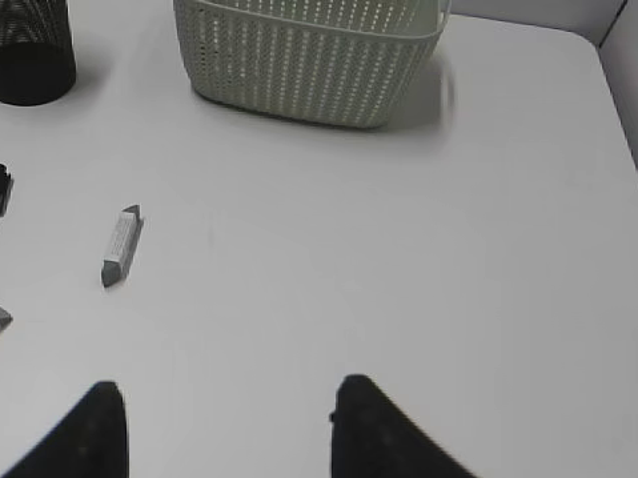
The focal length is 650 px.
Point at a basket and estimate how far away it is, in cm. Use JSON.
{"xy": [337, 63], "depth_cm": 46.2}
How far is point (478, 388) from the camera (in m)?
0.379
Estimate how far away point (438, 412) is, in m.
0.368
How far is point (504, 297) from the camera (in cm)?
42.2
